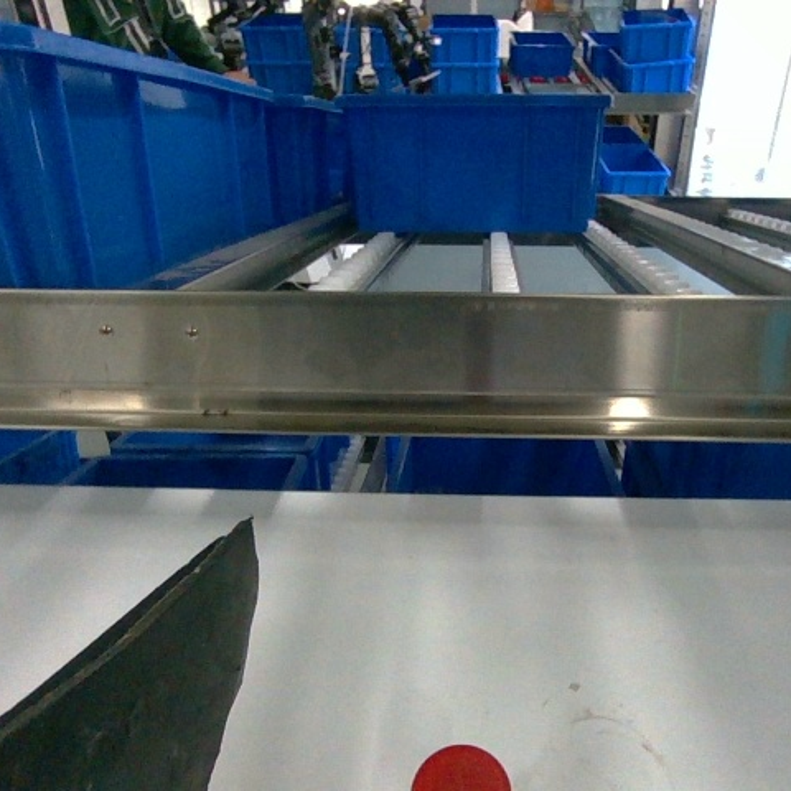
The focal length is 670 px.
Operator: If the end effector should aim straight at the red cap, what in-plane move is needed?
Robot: 0.010 m left and 0.154 m down, then it's aligned.
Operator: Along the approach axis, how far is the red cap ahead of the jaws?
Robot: 0.059 m from the fingertips.
